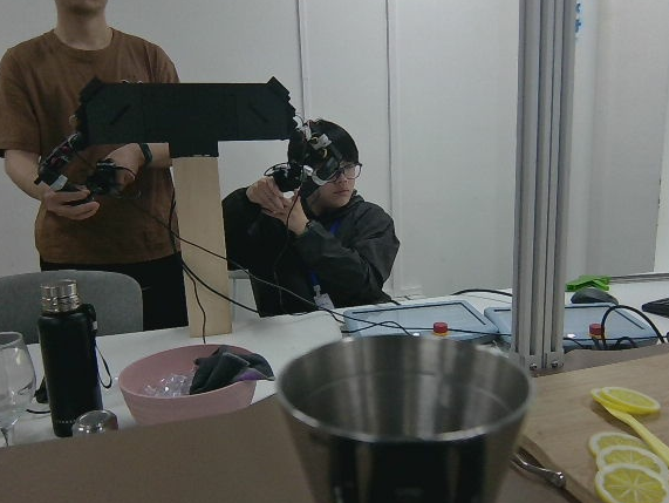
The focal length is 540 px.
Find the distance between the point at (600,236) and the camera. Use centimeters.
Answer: 265.4 centimeters or so.
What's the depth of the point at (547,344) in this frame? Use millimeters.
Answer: It's 702 millimeters away.
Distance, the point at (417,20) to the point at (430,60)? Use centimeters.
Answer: ~19.6 centimeters
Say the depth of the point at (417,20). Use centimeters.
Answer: Roughly 265.3 centimeters from the viewpoint.
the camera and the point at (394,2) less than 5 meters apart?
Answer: yes
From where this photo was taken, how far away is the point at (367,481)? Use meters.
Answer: That's 0.193 meters.
